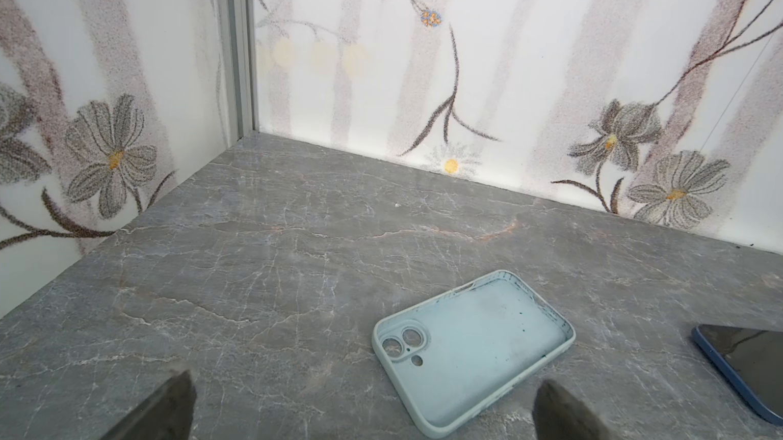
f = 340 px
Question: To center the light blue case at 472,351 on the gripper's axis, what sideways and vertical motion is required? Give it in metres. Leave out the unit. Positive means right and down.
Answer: (+0.08, +0.11)

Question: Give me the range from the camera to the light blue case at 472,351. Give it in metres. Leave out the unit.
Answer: 0.24

